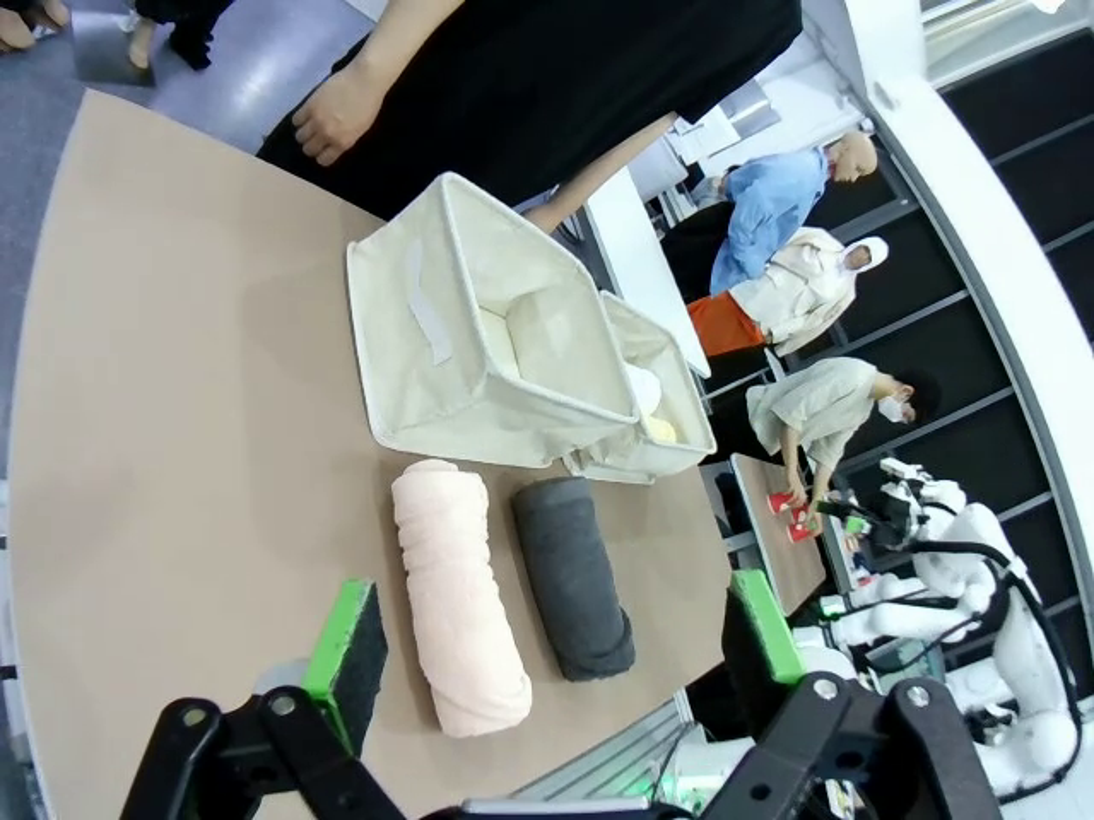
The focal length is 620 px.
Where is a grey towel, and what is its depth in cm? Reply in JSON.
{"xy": [575, 571], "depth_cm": 58.4}
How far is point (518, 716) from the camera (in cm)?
42.0
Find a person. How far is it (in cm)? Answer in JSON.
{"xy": [564, 86], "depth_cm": 62.4}
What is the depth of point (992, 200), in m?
3.227
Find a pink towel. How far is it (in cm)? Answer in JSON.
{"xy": [455, 600], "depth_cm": 43.5}
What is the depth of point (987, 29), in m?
2.990
